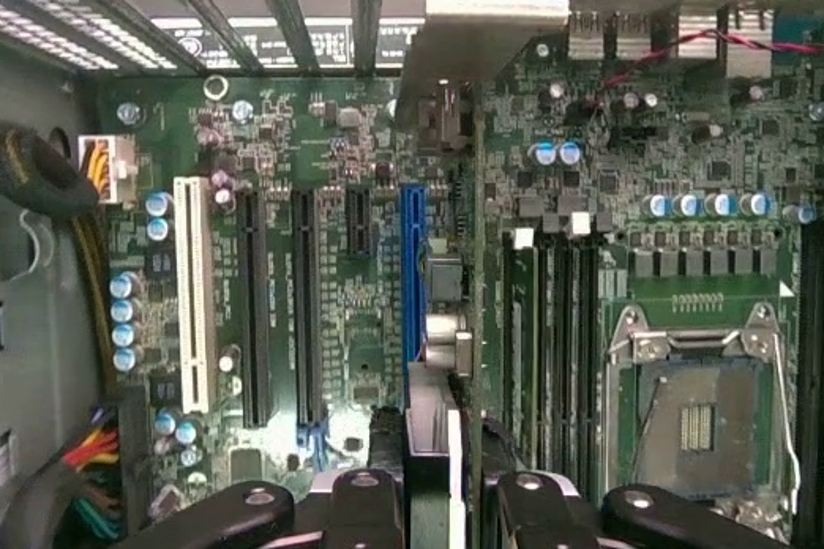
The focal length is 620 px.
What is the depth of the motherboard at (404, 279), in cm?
24.8
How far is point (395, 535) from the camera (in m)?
0.09
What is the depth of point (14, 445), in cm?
18.3
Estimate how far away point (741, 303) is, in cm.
25.2
